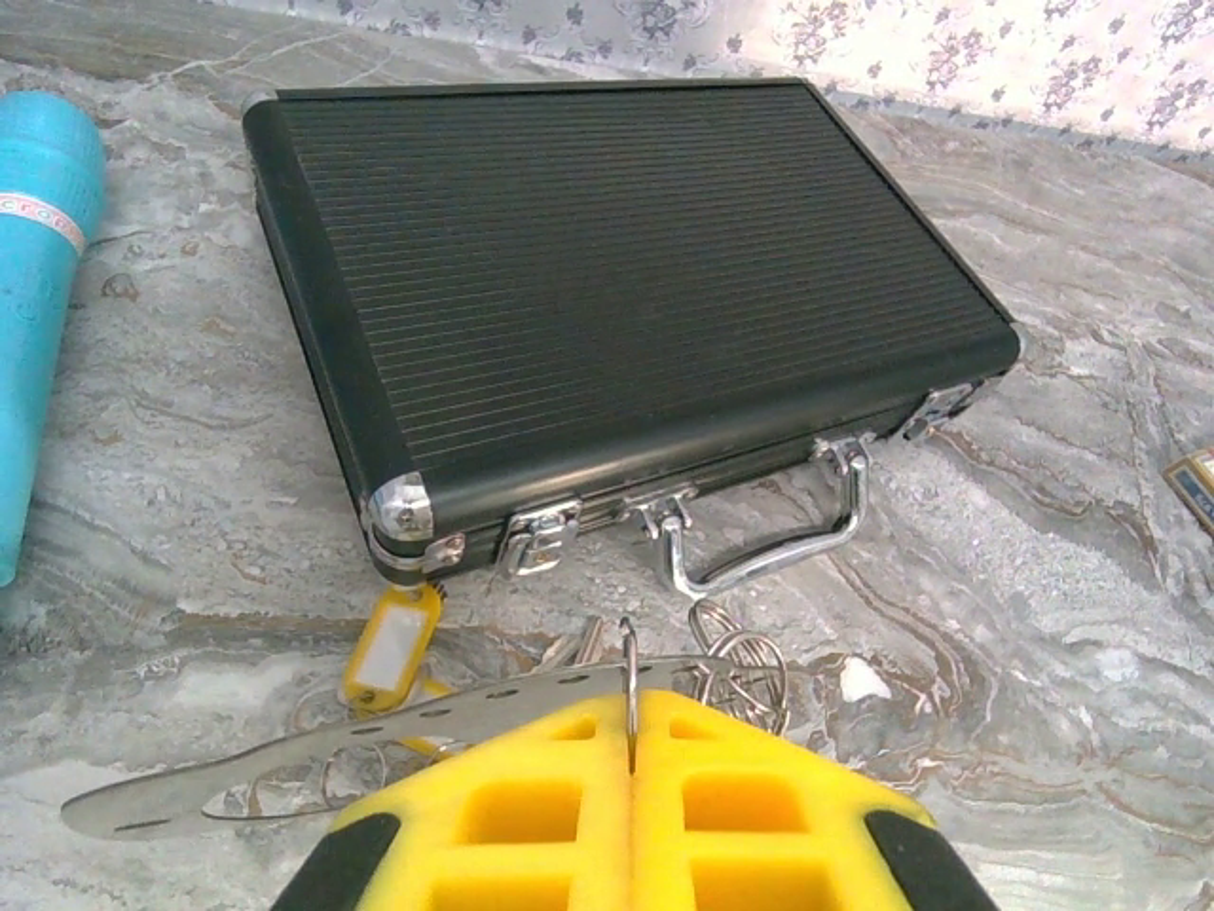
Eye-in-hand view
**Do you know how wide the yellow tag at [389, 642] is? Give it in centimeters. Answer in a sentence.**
From the image, the width of the yellow tag at [389, 642] is estimated at 2.1 cm.

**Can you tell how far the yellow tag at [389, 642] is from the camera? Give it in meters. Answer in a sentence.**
From where the picture was taken, the yellow tag at [389, 642] is about 0.250 m away.

